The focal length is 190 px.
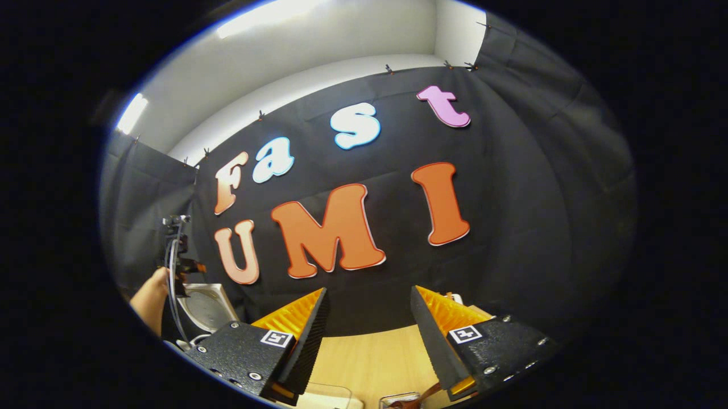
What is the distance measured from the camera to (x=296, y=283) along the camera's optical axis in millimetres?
584

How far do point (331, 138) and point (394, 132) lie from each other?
0.780 feet

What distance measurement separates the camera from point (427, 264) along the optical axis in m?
0.549

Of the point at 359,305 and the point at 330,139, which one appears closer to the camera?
the point at 359,305

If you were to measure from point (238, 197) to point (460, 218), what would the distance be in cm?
91.6

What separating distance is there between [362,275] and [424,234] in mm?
252

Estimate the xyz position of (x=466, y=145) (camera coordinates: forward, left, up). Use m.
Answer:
(0.550, -0.365, 0.262)

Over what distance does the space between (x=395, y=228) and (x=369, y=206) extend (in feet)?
0.364

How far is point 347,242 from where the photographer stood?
1.853 feet

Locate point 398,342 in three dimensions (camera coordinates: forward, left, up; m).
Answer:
(0.499, -0.124, -0.570)

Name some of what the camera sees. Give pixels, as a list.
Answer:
- rice cooker (206, 307)
- chopstick holder (398, 399)
- wooden spoon (424, 396)

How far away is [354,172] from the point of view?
598 millimetres

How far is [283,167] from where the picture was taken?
2.176 ft

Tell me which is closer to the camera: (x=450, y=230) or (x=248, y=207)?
(x=450, y=230)

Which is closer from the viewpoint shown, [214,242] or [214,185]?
[214,242]

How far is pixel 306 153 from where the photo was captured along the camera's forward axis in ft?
2.150

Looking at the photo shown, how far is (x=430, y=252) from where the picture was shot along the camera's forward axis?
0.549 meters

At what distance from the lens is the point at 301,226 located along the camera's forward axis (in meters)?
0.588
